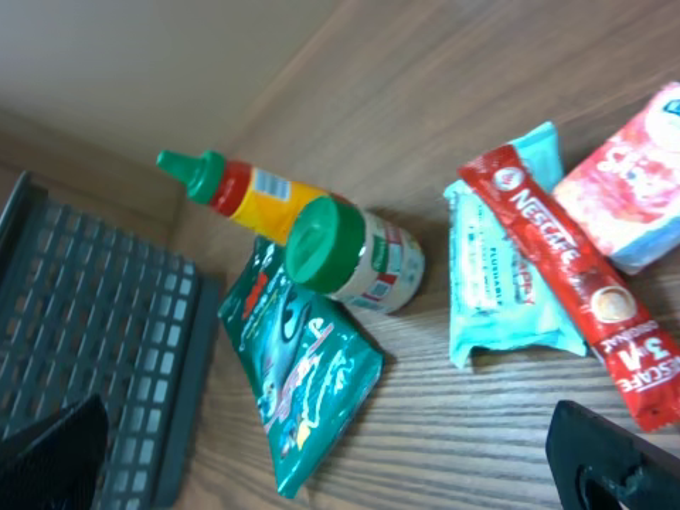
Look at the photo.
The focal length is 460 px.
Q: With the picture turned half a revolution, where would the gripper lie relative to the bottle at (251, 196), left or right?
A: Left.
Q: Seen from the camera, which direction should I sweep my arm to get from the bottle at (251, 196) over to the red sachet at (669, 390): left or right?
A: Right.
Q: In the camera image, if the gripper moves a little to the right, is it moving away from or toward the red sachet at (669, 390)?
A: Toward.
